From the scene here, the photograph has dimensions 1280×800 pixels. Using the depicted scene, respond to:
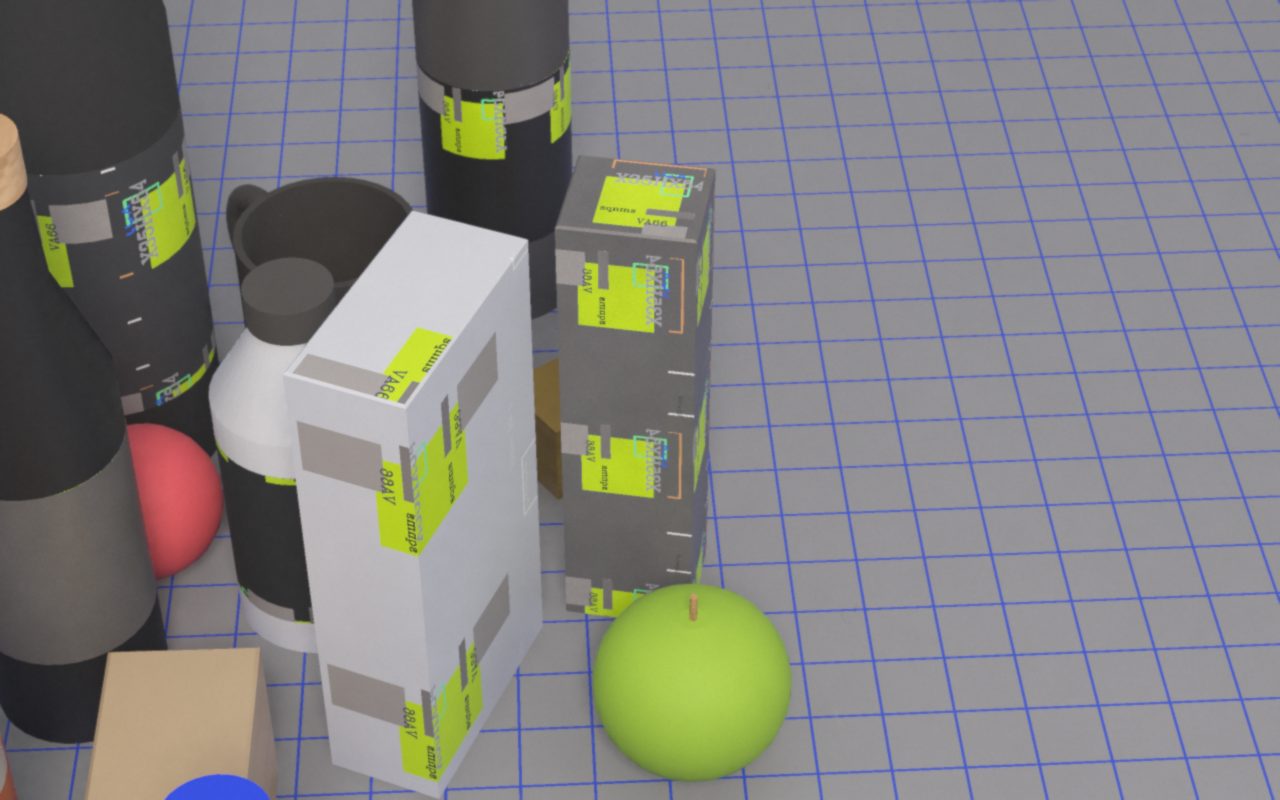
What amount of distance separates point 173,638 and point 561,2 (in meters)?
0.278

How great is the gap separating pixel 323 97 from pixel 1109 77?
0.365 m

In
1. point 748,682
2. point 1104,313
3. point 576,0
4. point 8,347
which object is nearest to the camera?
point 8,347

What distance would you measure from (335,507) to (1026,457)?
0.315 meters

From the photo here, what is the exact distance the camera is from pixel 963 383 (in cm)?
97.9

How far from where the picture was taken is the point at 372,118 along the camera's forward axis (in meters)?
1.118

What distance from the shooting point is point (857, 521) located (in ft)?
3.018

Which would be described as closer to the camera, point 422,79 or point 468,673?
point 468,673

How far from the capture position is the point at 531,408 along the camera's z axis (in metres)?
0.807

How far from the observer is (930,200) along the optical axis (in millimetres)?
1071

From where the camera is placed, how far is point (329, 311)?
798 mm

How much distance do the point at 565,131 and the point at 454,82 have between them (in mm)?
56

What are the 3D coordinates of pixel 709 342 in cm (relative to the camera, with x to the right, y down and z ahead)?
(2.4, -2.0, 83.5)

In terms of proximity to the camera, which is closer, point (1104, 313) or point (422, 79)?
point (422, 79)

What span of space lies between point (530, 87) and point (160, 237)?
15.7 cm

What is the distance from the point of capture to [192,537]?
2.858ft

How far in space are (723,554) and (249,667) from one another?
0.202 meters

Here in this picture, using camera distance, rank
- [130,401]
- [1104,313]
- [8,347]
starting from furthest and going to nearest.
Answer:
[1104,313]
[130,401]
[8,347]

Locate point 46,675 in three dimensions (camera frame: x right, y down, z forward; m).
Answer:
(-0.198, 0.092, 0.815)

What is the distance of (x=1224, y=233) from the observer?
3.454 ft

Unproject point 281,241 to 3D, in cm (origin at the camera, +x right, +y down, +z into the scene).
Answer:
(-14.1, -6.2, 96.1)

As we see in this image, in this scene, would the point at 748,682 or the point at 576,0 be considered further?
the point at 576,0

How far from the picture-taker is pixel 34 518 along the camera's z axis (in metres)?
0.768
